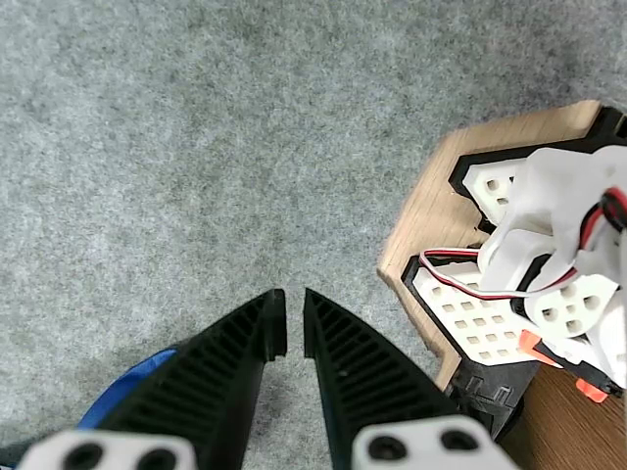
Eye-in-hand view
Q: Which one is less deep in the scene, pixel 368,98 or pixel 30,300? Tell me briefly.
A: Pixel 368,98 is closer.
Q: How far does the camera sit from pixel 563,256 in meters? Tell me briefly.
A: 0.147 meters.
Q: If I'm looking through this camera, how far away is pixel 465,268 in meters? Tell me briefly.
A: Estimated at 0.213 meters.
Q: Please tell me the depth of pixel 87,149 as seen from the camera. Use meters. Tell me briefly.
A: The depth is 0.215 meters.
Q: I want to know how far pixel 102,89 is from the camera. Use meters. Tell me briefly.
A: 0.208 meters from the camera.
Q: how about pixel 476,206, is it farther than 0.5 meters from the camera
(yes/no)
A: No.
Q: Taking depth into account, what's the distance between pixel 368,98 and pixel 87,149 in meters? Tell me briefly.
A: About 0.136 meters.
